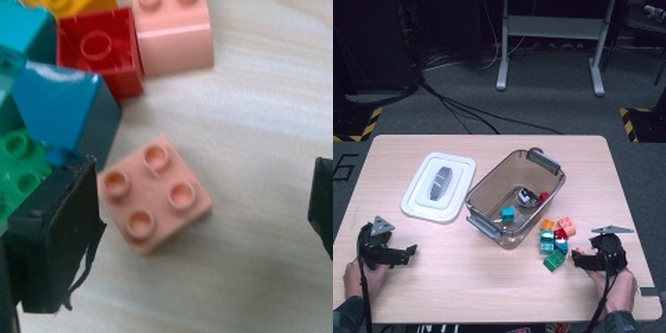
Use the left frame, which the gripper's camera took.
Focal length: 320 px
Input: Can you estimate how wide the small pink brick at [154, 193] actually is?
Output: About 3.3cm.
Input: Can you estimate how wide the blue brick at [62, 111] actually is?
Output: About 4.0cm.
